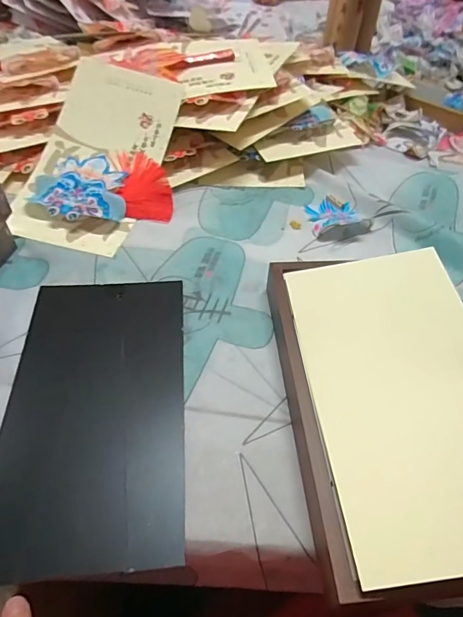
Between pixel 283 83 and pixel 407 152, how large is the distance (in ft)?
0.87

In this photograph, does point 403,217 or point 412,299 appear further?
point 403,217

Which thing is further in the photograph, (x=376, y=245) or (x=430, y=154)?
(x=430, y=154)

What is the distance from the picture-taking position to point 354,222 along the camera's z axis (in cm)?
63.5

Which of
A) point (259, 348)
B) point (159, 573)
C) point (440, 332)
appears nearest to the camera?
point (159, 573)

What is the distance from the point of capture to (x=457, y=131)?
89.1 cm

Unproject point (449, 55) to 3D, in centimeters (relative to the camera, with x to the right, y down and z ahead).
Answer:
(54.9, -63.1, 109.6)

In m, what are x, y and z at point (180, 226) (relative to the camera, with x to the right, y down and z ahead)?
(-0.072, -0.117, 0.638)

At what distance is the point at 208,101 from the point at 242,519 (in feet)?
1.99

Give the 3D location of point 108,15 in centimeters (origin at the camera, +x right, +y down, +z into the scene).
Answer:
(-27.6, -66.1, 103.0)

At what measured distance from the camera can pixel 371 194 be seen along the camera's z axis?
0.68 m

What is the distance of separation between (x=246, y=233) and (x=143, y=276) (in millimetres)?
167

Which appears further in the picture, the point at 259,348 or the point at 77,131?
the point at 77,131

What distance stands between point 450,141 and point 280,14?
0.78 metres

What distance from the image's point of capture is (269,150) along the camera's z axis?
734mm

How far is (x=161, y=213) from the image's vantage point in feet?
2.14

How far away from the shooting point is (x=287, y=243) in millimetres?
618

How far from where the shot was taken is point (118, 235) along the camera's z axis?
618 mm

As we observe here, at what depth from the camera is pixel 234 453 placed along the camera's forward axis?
0.40m

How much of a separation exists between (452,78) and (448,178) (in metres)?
0.50

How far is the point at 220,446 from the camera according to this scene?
0.40 m

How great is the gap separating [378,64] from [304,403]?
810 mm

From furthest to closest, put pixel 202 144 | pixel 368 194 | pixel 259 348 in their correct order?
pixel 202 144 → pixel 368 194 → pixel 259 348
